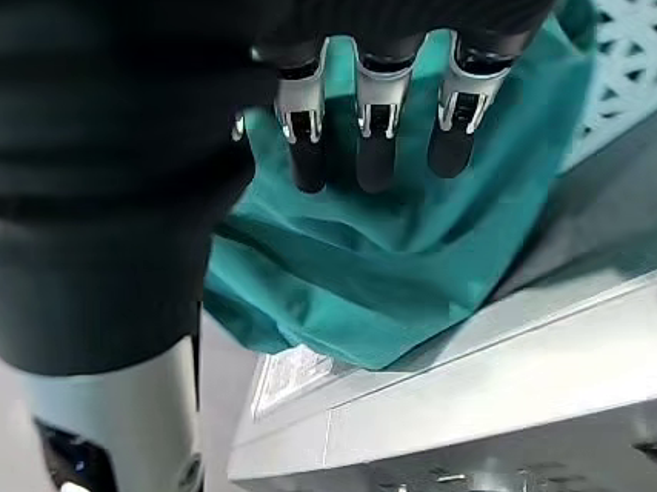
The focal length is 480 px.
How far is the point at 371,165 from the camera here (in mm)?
165

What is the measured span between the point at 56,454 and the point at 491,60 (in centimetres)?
11.2

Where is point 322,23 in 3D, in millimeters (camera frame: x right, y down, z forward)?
(-1, -34, 79)

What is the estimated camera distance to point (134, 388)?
2.84 inches

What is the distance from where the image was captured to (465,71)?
0.390ft

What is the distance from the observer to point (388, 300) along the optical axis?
0.264 meters

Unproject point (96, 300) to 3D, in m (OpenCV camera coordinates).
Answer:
(-0.029, 0.007, 0.061)

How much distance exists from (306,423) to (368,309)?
0.191 meters

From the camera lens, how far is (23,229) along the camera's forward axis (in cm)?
5.4

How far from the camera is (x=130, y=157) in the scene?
5.4cm

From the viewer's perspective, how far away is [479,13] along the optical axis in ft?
0.271

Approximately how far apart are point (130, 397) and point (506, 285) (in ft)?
0.789

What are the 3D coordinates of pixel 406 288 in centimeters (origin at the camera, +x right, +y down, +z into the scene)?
(4.3, 2.3, 26.1)

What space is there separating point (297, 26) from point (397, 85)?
6.3 cm

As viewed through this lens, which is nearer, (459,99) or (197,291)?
(197,291)

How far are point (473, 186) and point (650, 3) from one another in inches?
3.65

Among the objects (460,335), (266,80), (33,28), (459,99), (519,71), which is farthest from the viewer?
(460,335)

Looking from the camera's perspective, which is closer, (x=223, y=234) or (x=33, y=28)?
(x=33, y=28)

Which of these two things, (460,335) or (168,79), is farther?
(460,335)

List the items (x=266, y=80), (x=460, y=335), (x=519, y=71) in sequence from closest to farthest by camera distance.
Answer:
(x=266, y=80)
(x=519, y=71)
(x=460, y=335)

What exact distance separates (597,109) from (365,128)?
137 mm

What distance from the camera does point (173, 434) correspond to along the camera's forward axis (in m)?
0.080

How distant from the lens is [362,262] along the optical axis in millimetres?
258
